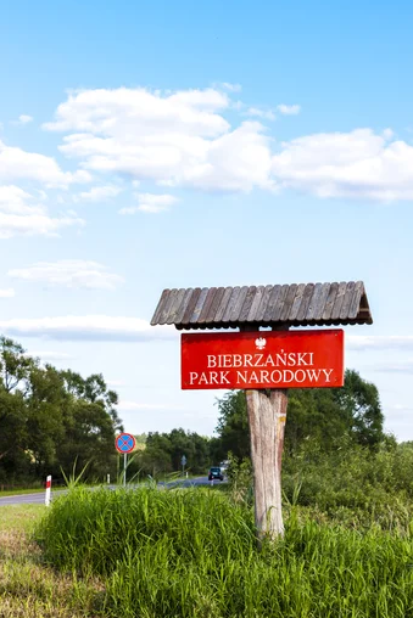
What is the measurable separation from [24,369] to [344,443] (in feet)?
132

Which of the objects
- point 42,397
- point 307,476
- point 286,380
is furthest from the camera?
point 42,397

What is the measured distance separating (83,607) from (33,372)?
50.7 m

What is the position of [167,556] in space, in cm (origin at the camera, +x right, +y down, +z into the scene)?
(-41, 261, 895)

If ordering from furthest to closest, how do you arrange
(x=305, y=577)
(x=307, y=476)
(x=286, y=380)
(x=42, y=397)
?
(x=42, y=397) > (x=307, y=476) > (x=286, y=380) > (x=305, y=577)

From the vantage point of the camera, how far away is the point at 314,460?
20.6m

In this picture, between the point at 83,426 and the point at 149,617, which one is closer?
the point at 149,617

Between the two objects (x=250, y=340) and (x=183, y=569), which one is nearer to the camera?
(x=183, y=569)

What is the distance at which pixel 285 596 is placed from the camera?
7.77m

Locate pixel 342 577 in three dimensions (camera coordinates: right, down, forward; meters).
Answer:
(1.30, 2.56, 8.08)

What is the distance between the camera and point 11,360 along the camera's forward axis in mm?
57908

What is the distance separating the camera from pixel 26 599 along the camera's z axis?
901cm

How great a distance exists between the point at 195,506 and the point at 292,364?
78.7 inches

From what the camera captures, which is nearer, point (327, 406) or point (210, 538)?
point (210, 538)

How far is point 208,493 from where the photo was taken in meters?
10.5

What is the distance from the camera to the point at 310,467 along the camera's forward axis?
61.5ft

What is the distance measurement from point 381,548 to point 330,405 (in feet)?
171

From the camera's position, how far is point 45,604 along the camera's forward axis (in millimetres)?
8684

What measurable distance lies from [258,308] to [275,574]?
3.32 metres

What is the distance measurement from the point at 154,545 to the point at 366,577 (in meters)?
2.34

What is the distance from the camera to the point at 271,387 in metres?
10.0

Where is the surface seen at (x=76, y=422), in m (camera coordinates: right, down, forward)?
(-9.91, 8.67, 64.87)

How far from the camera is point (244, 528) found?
9.58 meters
